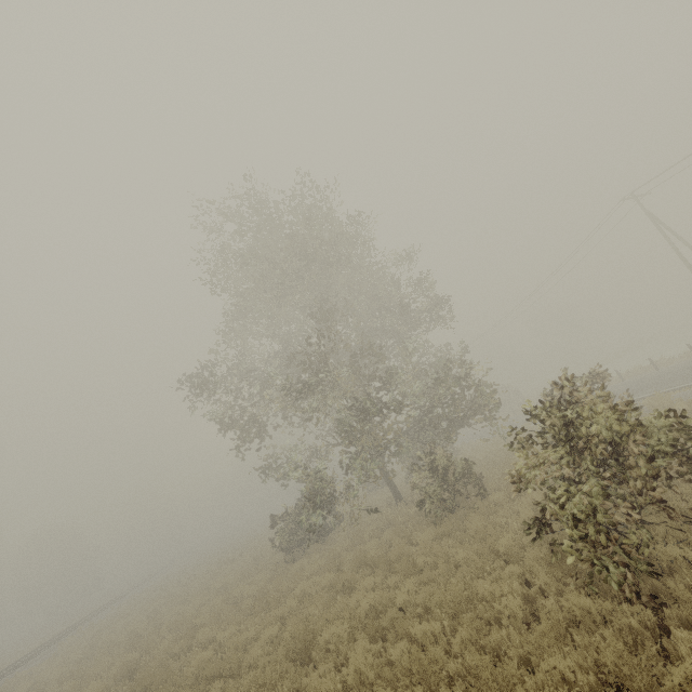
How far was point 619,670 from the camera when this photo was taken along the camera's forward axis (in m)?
4.02

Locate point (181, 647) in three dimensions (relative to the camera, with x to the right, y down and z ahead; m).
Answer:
(-5.70, 10.40, 11.95)

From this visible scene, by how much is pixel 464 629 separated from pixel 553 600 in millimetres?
1612

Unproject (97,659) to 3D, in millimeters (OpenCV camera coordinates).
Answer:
(-10433, 13160, 14547)

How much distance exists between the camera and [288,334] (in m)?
21.1

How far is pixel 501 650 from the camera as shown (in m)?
5.42

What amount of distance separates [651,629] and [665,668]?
1.62 ft

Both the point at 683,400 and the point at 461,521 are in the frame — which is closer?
the point at 461,521

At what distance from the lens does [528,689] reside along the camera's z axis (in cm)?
438

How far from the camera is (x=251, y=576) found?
19.0 m

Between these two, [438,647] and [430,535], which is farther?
[430,535]

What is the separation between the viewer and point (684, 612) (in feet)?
14.5

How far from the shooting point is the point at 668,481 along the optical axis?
18.3 ft

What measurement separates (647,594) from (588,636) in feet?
4.44

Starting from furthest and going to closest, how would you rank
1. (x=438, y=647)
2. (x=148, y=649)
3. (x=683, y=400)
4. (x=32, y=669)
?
(x=32, y=669) > (x=683, y=400) > (x=148, y=649) > (x=438, y=647)

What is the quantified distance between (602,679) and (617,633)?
672 mm

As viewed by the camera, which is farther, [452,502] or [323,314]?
[323,314]

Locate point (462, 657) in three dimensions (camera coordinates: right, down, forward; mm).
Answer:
(1883, 5054, 5605)

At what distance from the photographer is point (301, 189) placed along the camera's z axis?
1784 centimetres

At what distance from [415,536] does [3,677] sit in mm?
27719

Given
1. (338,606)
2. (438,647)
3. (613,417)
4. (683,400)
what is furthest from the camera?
(683,400)
